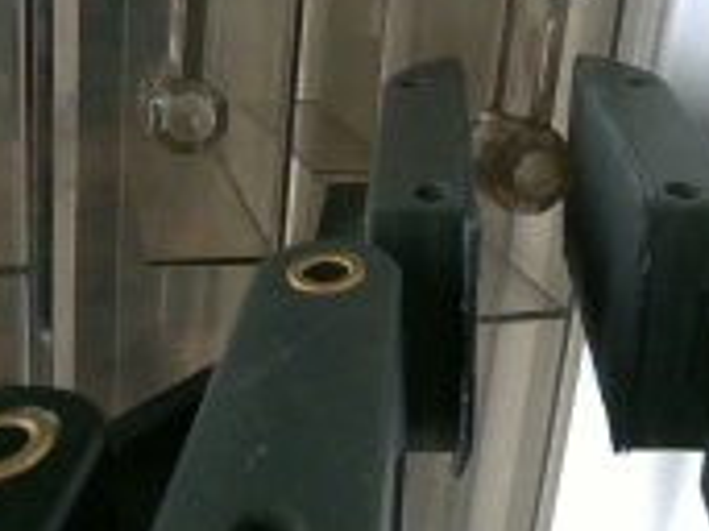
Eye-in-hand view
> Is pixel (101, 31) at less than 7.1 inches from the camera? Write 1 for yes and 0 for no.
1
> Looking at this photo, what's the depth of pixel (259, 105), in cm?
11 centimetres
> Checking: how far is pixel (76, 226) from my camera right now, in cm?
12 centimetres
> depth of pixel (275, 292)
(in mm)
67 millimetres
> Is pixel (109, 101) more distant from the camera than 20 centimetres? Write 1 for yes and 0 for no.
0
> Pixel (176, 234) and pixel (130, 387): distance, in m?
0.02 metres
